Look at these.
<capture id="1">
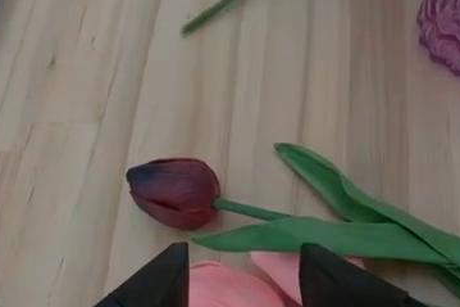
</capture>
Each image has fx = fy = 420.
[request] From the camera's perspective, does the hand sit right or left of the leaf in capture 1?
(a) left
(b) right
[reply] (a) left
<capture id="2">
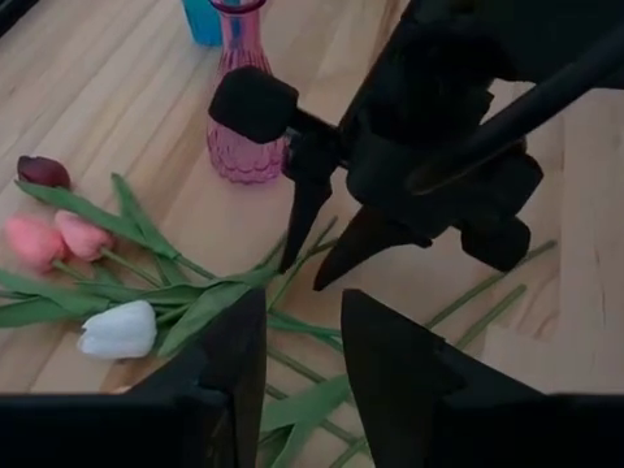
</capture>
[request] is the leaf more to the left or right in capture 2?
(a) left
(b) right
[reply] (a) left
